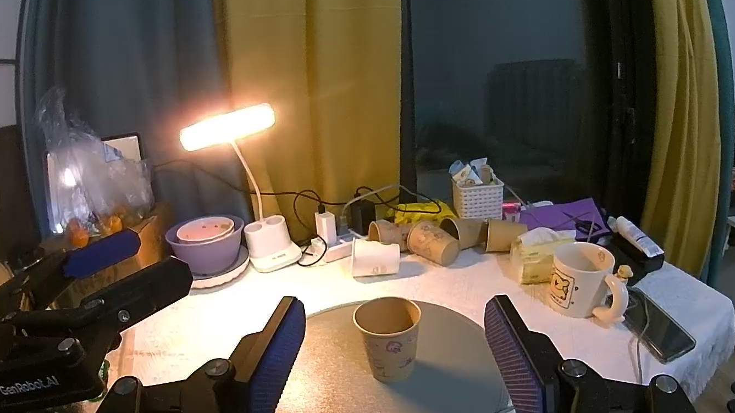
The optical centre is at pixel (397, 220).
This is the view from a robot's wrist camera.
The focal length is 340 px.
(1) How is the white cup positioned relative to the camera? Give its x, y, z in cm, where the axes are x forward, y right, z down.
Solution: (58.2, -3.4, 8.2)
(2) Give me the signed offset of the bear mug from the camera along each of the axes x forward, y right, z down, in cm.
Solution: (41.3, 26.4, 9.7)
